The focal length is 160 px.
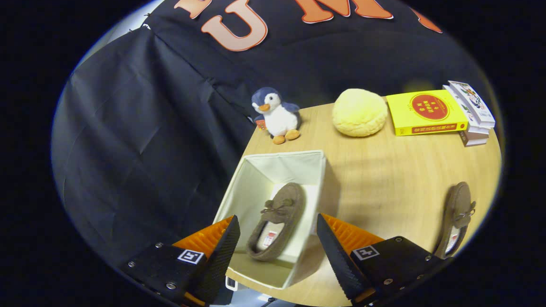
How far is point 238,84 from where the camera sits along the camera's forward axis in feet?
2.631

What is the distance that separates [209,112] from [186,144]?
0.249 metres

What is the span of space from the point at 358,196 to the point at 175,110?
0.909 meters

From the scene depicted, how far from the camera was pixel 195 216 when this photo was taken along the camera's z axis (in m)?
0.697

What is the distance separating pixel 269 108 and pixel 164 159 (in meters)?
0.572

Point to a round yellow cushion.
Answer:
(360, 112)

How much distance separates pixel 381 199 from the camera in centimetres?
26.7

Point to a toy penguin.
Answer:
(276,115)

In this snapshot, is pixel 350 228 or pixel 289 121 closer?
pixel 350 228

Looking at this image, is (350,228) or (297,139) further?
(297,139)

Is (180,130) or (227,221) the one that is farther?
(180,130)

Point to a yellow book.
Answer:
(426, 112)

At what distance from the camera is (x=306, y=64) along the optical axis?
53.2cm

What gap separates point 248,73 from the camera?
69.7cm

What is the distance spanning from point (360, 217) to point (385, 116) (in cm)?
29.2

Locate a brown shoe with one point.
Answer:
(276, 222)

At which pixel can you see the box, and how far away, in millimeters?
(272, 167), 339 millimeters

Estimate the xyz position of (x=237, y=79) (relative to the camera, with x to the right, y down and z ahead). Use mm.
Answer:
(-204, -475, 767)

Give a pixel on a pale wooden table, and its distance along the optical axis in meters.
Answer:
(386, 177), 0.290 meters

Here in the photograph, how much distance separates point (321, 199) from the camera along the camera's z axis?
0.207m

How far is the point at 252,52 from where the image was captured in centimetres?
56.0

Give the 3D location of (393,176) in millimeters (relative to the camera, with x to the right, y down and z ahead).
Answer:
(279, 60, 279)

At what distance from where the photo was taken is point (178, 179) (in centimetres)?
67.1
